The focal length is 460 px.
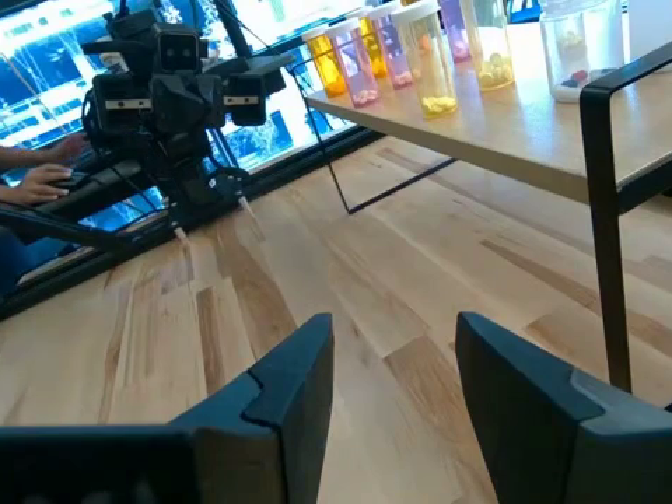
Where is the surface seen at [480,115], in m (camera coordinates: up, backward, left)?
(0.076, -0.247, -0.080)

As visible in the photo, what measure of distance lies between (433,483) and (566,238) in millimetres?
237

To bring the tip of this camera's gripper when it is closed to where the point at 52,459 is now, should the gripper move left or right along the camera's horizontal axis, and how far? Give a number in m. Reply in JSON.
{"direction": "left", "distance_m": 0.039}

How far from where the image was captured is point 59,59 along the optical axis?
3.708 feet

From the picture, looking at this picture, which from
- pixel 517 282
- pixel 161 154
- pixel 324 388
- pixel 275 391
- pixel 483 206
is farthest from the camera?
pixel 161 154

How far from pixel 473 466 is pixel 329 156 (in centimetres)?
59.7

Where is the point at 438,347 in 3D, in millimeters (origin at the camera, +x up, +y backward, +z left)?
(-69, -322, -74)

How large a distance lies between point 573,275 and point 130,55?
0.48 metres

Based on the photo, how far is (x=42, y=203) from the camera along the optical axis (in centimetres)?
71.5

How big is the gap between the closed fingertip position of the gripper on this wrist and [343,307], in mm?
298

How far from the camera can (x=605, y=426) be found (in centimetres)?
5.5

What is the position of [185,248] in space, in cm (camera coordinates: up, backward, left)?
(0.5, -66.6, 21.6)

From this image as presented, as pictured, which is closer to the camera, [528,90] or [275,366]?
[275,366]

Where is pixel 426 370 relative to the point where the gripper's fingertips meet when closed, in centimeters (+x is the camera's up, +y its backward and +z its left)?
(-6.3, -20.1, -4.6)

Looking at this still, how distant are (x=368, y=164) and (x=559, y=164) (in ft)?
1.74

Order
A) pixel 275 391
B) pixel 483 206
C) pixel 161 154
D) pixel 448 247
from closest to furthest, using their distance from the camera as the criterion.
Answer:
1. pixel 275 391
2. pixel 448 247
3. pixel 483 206
4. pixel 161 154

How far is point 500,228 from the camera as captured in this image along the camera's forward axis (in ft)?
1.38

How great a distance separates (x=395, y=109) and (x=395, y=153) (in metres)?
0.37

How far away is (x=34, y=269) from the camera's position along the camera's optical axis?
80.4 centimetres

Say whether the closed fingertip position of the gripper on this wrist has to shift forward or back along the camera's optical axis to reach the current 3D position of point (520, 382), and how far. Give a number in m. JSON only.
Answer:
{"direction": "back", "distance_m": 0.037}

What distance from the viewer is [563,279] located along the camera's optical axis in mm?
335

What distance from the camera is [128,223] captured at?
83.9cm

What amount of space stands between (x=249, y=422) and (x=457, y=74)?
34.3cm

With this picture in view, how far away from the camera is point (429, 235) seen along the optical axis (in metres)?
0.46

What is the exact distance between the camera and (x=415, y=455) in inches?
10.20

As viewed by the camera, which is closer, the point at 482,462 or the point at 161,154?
the point at 482,462
